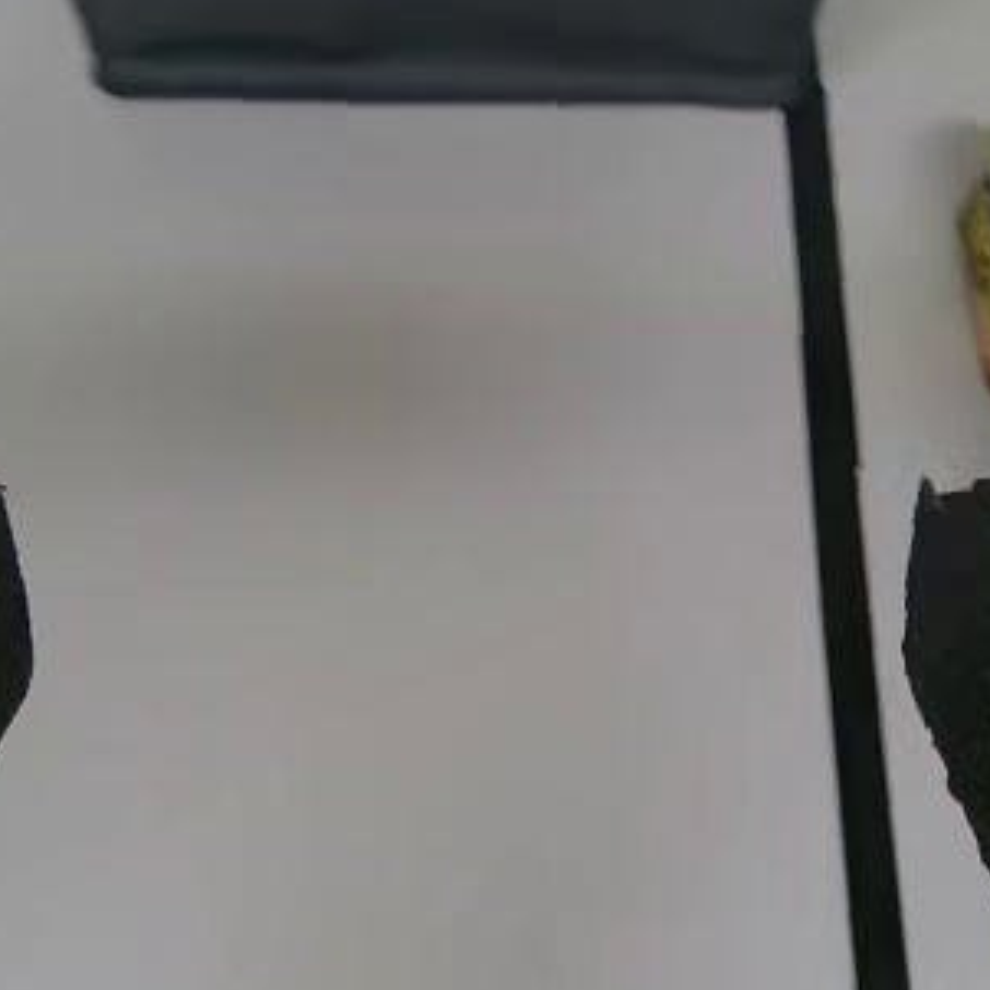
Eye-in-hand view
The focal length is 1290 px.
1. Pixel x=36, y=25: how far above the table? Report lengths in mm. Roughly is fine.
0 mm.
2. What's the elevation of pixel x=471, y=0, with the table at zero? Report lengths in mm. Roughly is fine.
55 mm.
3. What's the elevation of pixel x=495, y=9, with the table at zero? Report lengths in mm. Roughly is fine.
51 mm.
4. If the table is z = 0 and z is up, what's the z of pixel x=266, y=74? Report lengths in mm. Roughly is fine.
16 mm.
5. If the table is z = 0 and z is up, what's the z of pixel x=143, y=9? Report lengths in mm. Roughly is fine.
47 mm.
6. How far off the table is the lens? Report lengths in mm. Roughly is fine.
436 mm.
